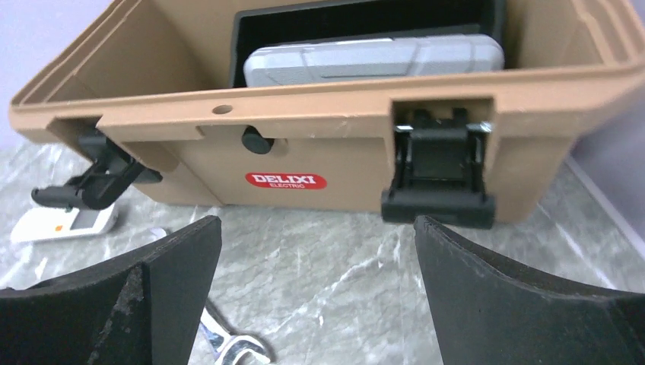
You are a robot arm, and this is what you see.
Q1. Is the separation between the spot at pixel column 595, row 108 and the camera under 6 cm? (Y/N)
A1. N

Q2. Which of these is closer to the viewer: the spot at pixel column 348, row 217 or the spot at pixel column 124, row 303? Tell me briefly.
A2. The spot at pixel column 124, row 303, by the look of it.

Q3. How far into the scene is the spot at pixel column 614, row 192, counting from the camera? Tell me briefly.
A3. Depth: 28.9 cm.

